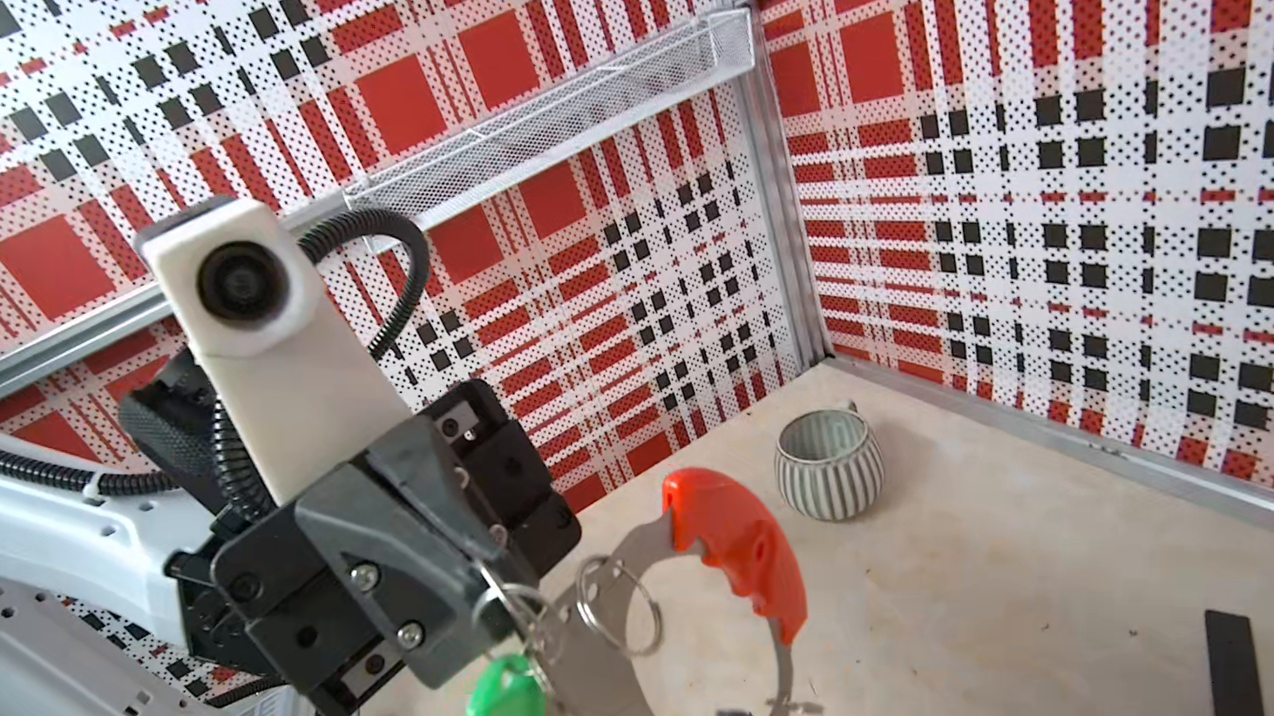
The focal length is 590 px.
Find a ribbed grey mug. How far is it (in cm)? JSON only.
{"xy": [831, 470], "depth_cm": 54.5}
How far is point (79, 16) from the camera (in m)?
0.506
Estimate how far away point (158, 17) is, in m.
0.524
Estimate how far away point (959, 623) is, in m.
0.454
